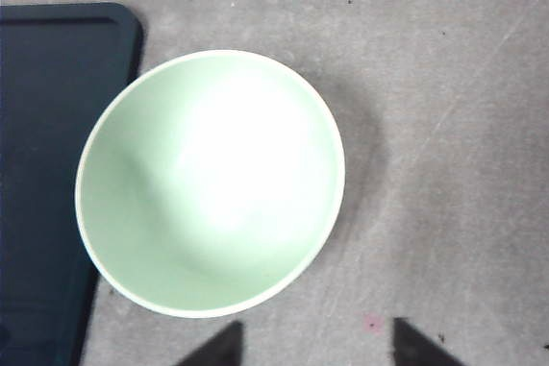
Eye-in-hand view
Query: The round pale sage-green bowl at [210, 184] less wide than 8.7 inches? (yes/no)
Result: Yes.
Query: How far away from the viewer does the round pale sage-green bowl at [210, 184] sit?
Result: It's about 10.9 inches away.
